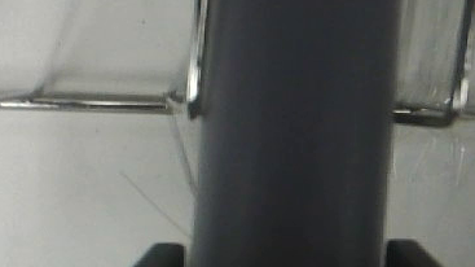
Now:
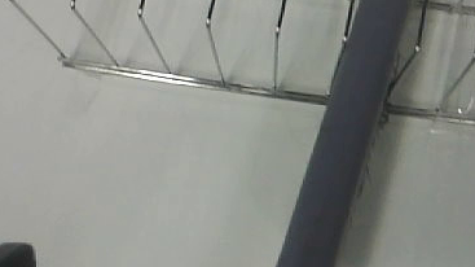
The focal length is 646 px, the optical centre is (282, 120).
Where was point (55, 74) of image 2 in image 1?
out of view
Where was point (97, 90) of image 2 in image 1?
out of view
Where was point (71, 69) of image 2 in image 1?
out of view
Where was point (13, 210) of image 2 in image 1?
out of view
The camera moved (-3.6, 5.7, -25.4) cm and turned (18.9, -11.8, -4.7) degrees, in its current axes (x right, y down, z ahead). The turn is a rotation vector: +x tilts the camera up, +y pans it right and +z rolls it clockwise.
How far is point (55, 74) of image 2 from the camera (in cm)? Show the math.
Same point in image 1: out of view, so can't triangulate
Depth ≈ 44.7 cm
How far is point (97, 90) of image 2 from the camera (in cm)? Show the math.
Same point in image 1: out of view, so can't triangulate
Depth ≈ 44.4 cm
